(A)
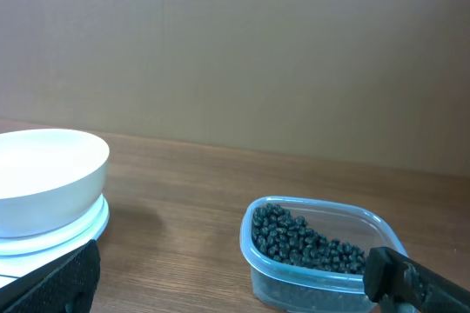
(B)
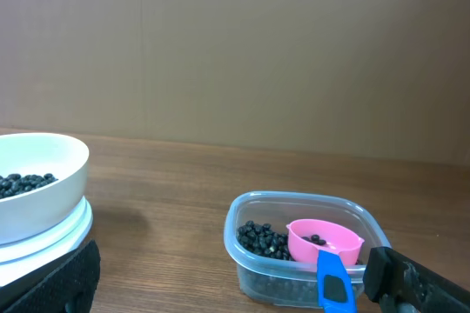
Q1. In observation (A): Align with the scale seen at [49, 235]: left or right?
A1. Left

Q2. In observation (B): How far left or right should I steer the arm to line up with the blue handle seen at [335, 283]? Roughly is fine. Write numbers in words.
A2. Seventy-one millimetres right

